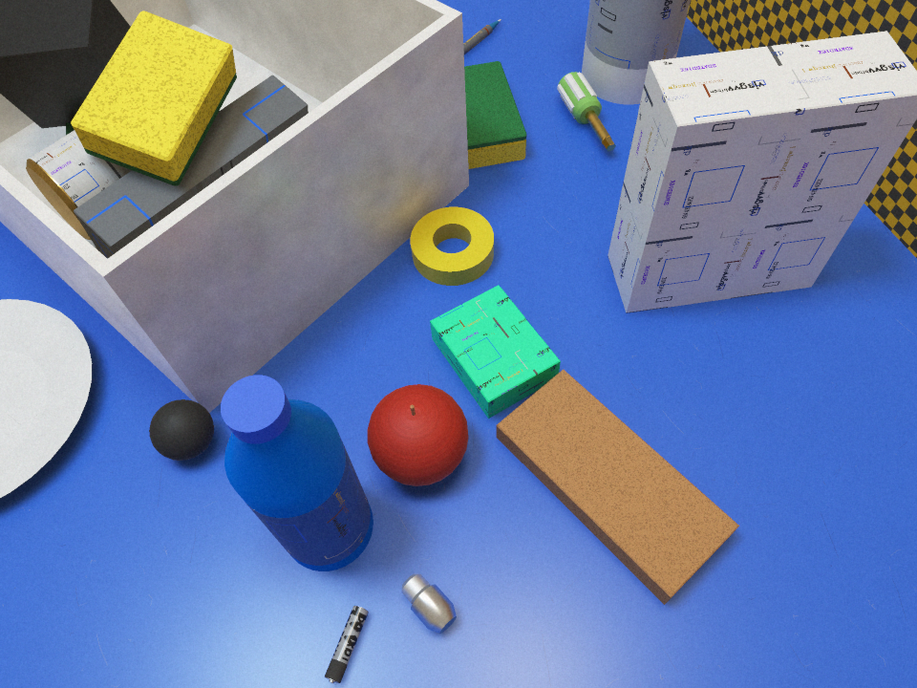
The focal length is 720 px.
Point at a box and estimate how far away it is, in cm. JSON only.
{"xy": [616, 484], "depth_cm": 47.6}
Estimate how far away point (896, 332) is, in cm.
55.3
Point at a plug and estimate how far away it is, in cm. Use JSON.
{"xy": [429, 603], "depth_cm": 44.1}
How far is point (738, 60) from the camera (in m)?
0.44
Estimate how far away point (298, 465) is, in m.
0.36
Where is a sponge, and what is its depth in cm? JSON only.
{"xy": [157, 98], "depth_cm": 51.2}
